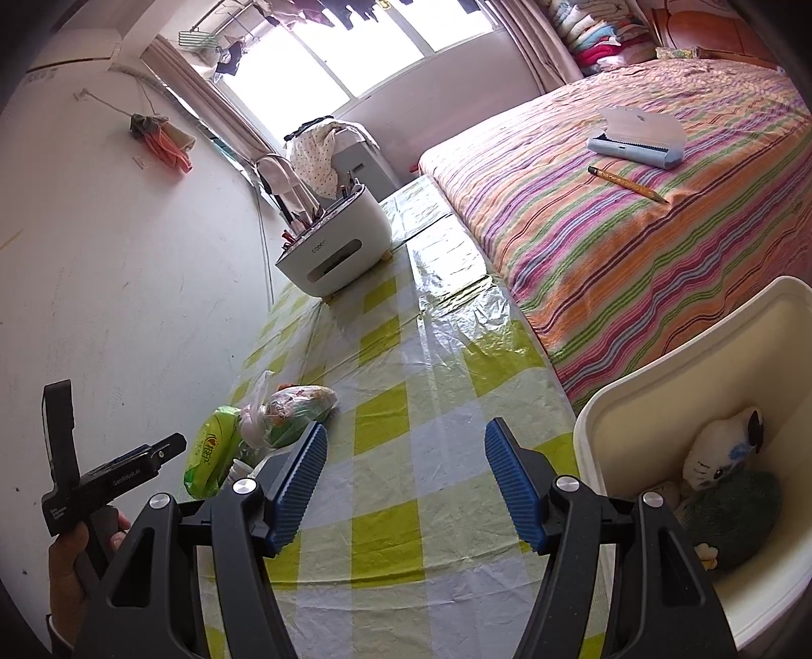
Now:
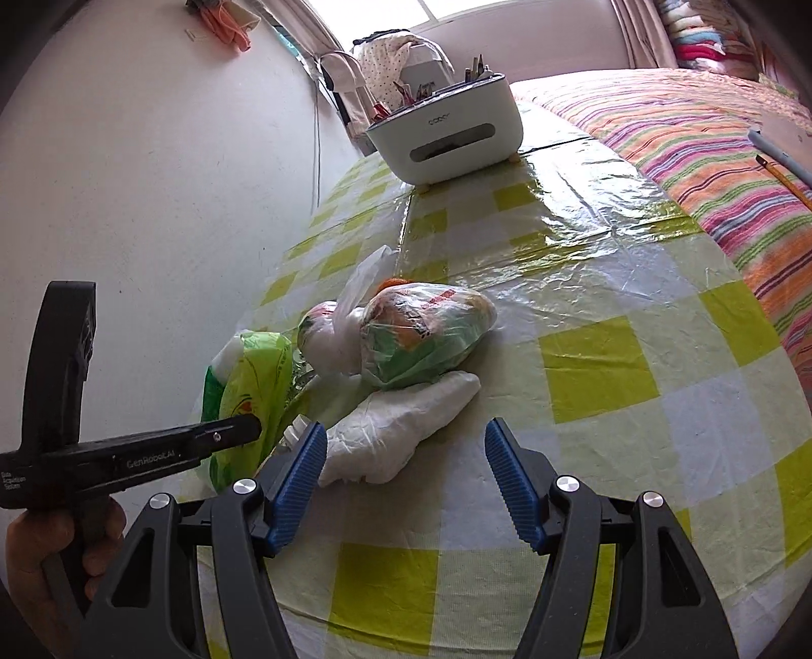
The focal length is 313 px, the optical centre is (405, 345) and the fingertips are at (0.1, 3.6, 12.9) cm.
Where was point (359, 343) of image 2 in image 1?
[264, 426]
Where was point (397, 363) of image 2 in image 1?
[274, 435]
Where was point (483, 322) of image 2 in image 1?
[324, 404]
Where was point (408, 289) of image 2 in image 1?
[281, 393]
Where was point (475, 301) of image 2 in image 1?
[316, 393]
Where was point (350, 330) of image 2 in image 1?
[259, 419]
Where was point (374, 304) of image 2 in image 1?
[267, 404]
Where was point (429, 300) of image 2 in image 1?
[289, 398]
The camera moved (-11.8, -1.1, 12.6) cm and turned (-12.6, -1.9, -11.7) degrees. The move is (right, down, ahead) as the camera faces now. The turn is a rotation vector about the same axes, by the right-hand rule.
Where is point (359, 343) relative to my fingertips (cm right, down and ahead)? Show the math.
Match in image 1: (264, 426)
Lens distortion: too large to triangulate
Depth ≈ 18.5 cm
Right of the camera = (x - centre x) * depth / focal length = (359 - 405) * 18.5 / 313 = -2.7 cm
Down from the camera = (y - centre y) * depth / focal length = (343 - 345) * 18.5 / 313 = -0.1 cm
From the fingertips = (right, down, depth) - fingertips = (-2.7, -0.1, 18.5) - (0.1, 3.6, 12.9) = (-2.8, -3.7, 5.6) cm
Would closing now pinch that exact spot? no
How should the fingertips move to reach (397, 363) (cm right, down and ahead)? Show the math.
Match in image 1: (274, 435)
Lens distortion: too large to triangulate
Depth ≈ 15.4 cm
Right of the camera = (x - centre x) * depth / focal length = (397 - 405) * 15.4 / 313 = -0.4 cm
Down from the camera = (y - centre y) * depth / focal length = (363 - 345) * 15.4 / 313 = 0.9 cm
From the fingertips = (right, down, depth) - fingertips = (-0.4, 0.9, 15.4) - (0.1, 3.6, 12.9) = (-0.5, -2.7, 2.5) cm
Would closing now pinch that exact spot? no
